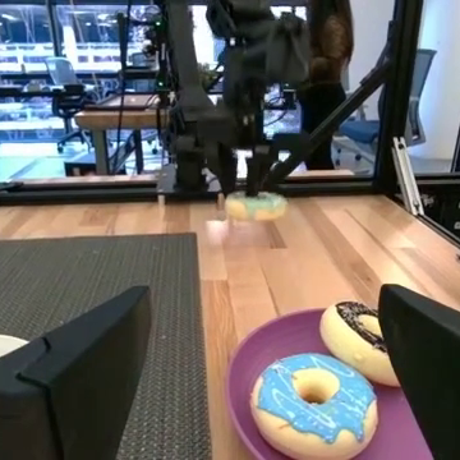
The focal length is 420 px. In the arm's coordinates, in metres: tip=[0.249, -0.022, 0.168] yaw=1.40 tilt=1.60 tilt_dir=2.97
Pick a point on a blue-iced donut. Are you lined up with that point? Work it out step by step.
Blue-iced donut: pixel (313, 408)
Going straight down, the gripper lands: below the picture
Offset right in the picture ≈ 0.042 m
Offset up in the picture ≈ 0.115 m
Picture right, in the arm's axes = (cos(yaw), sin(yaw)) = (cos(1.40), sin(1.40)) = (0.170, 0.985)
Picture up, in the arm's axes = (-sin(yaw), cos(yaw)) = (-0.985, 0.170)
Move = offset right * picture right + offset up * picture up = 0.042 * (0.170, 0.985) + 0.115 * (-0.985, 0.170) = (-0.106, 0.061) m
Goal = tip + move = (0.249, -0.022) + (-0.106, 0.061) = (0.143, 0.039) m
Length of the move = sqrt((-0.106)^2 + 0.061^2) = 0.122 m
Lined up (within 0.02 m)? 0.122 >= 0.02, so no
